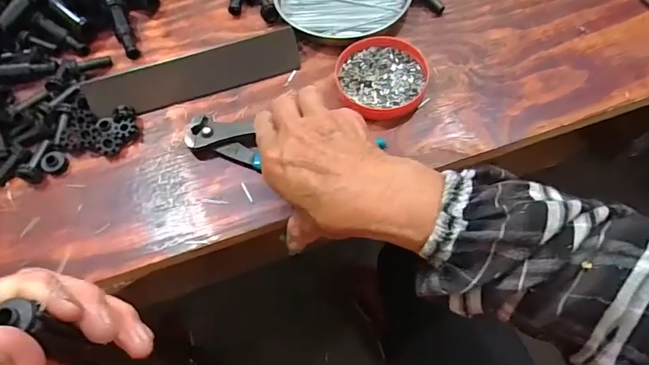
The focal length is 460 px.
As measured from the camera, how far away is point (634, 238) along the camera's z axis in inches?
9.74

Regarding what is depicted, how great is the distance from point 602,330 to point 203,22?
42.6 centimetres

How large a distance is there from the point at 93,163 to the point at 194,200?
10.0 cm

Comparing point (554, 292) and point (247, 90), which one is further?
point (247, 90)

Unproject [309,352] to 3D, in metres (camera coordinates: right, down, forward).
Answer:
(-0.035, 0.383, 1.039)

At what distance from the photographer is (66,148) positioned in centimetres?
39.8

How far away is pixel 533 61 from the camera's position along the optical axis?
0.42 m

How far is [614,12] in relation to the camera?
1.486 ft

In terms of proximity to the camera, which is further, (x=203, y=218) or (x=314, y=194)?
(x=203, y=218)

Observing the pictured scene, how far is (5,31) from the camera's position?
0.44 metres

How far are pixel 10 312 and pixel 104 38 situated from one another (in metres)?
0.36

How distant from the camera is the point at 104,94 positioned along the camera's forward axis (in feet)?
1.35

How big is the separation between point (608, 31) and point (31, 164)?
1.758 ft

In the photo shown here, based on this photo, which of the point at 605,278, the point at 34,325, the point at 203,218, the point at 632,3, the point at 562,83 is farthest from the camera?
the point at 632,3

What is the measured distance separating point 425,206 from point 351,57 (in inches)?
8.14

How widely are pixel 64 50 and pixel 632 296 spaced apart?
0.50 m

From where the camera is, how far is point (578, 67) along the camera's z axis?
0.42 metres

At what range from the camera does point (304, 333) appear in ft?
3.46

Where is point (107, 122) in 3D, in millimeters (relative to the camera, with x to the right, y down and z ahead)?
(-189, -53, 403)

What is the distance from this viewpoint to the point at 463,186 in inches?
10.66

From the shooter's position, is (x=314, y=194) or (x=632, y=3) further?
(x=632, y=3)

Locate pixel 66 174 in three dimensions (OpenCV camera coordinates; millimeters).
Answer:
(-219, -7, 392)

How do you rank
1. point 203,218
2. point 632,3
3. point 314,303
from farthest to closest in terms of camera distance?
point 314,303 → point 632,3 → point 203,218
